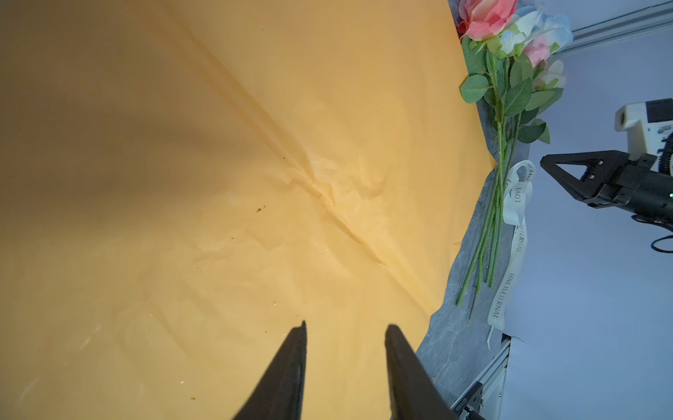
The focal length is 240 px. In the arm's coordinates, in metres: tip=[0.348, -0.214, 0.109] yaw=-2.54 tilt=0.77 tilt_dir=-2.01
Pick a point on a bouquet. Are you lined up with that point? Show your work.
Bouquet: pixel (512, 40)
Spot straight below the gripper: (251, 273)
Gap right in the image ≈ 0.327 m
Gap up in the image ≈ 0.230 m
Image right, in the arm's axes = (cos(yaw), sin(yaw)) = (cos(-2.54), sin(-2.54)) = (-0.824, -0.566)
Image up, in the arm's axes = (-sin(yaw), cos(yaw)) = (0.566, -0.824)
Move = gap right × image right + gap up × image up = 0.327 × (-0.824, -0.566) + 0.230 × (0.566, -0.824) = (-0.139, -0.375) m
New position = tip + move = (0.348, -0.214) + (-0.139, -0.375) = (0.209, -0.589) m
Length of the move = √((-0.139)² + (-0.375)²) = 0.400 m
Lined up (within 0.02 m)? 0.400 ≥ 0.02, so no
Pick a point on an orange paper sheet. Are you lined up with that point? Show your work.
Orange paper sheet: pixel (246, 162)
Spot straight below the gripper: (251, 273)
Gap right in the image ≈ -0.002 m
Gap up in the image ≈ 0.070 m
Image right, in the arm's axes = (cos(yaw), sin(yaw)) = (cos(-2.54), sin(-2.54)) = (-0.824, -0.566)
Image up, in the arm's axes = (-sin(yaw), cos(yaw)) = (0.566, -0.824)
Move = gap right × image right + gap up × image up = -0.002 × (-0.824, -0.566) + 0.070 × (0.566, -0.824) = (0.041, -0.057) m
New position = tip + move = (0.348, -0.214) + (0.041, -0.057) = (0.389, -0.271) m
Length of the move = √(0.041² + (-0.057)²) = 0.070 m
Lined up (within 0.02 m)? 0.070 ≥ 0.02, so no
